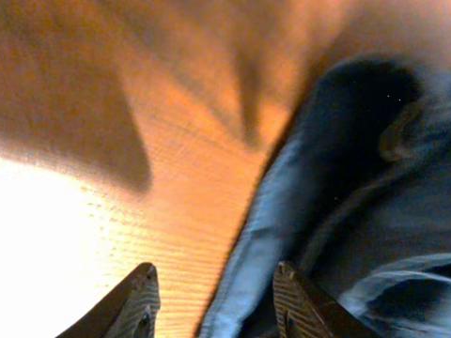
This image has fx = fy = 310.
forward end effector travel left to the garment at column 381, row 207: 43 millimetres
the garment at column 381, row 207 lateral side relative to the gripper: right
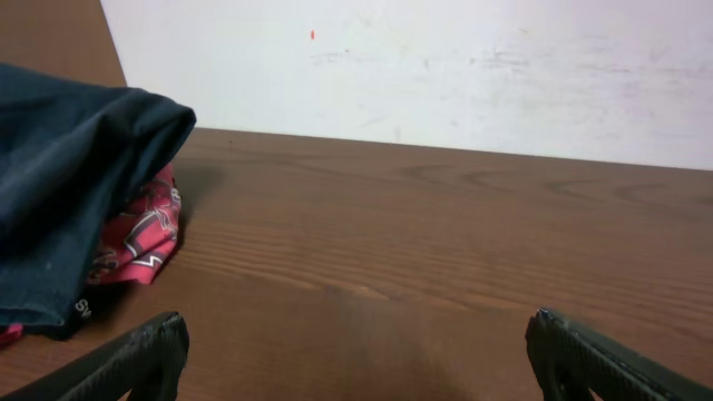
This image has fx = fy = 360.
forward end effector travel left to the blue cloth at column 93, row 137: 201 millimetres
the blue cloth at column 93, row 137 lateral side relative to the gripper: left
